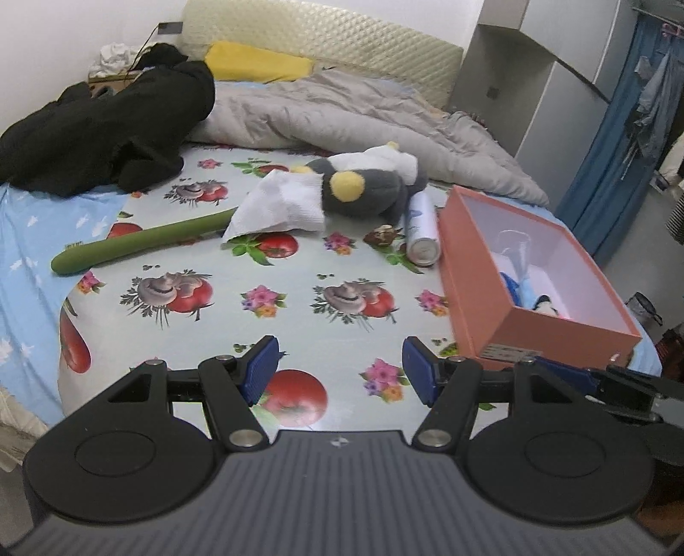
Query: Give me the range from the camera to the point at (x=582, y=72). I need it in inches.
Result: 54.1 inches
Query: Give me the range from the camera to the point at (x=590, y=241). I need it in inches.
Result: 74.8 inches
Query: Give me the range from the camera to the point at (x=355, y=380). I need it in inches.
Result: 13.4 inches
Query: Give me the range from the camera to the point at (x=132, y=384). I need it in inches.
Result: 2.9 inches
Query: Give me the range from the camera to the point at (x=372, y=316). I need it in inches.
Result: 16.7 inches
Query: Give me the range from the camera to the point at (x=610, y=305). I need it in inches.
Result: 16.5 inches
